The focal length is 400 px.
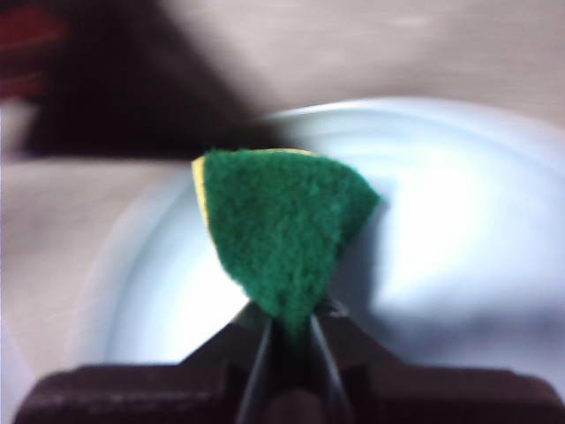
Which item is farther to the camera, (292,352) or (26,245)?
(26,245)

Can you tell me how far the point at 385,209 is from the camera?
0.707ft

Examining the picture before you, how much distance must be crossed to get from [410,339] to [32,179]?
0.318 m

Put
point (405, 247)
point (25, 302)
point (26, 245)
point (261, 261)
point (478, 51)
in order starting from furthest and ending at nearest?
1. point (478, 51)
2. point (26, 245)
3. point (25, 302)
4. point (405, 247)
5. point (261, 261)

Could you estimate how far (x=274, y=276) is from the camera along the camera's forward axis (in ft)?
0.366

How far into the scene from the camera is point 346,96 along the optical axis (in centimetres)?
33.0

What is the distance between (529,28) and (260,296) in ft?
1.191

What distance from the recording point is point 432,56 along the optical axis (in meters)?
0.342

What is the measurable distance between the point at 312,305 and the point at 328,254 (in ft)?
0.051

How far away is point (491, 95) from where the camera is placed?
0.316 m

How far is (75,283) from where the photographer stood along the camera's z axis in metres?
0.285

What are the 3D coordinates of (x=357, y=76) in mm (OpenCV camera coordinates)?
(59, -115, 341)

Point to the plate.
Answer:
[441,230]

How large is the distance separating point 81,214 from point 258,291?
0.842 ft

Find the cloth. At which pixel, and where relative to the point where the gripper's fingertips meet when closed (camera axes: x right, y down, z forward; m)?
(278, 226), offset (-0.003, -0.021, -0.016)

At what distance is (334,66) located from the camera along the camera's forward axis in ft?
1.146

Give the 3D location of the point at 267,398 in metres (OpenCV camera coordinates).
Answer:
(-0.005, 0.045, 0.095)

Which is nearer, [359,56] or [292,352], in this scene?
[292,352]

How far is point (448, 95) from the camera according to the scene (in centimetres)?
32.1
